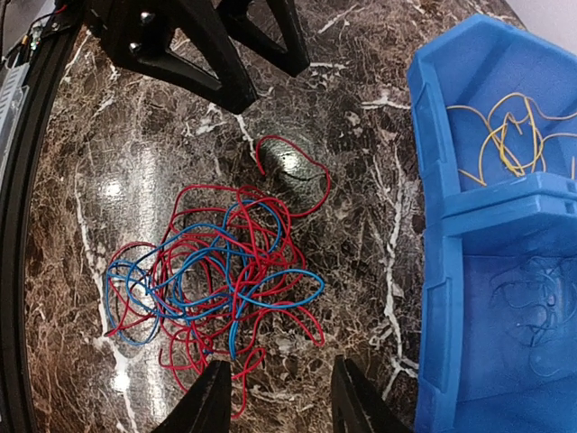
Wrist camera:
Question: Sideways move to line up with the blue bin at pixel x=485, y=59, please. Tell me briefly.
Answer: It's 6.9 inches right.

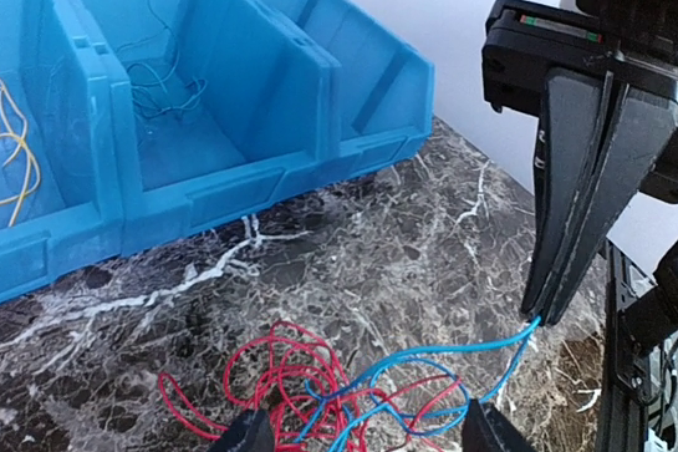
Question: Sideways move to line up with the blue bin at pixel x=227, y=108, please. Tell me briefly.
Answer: It's 4.5 inches left.

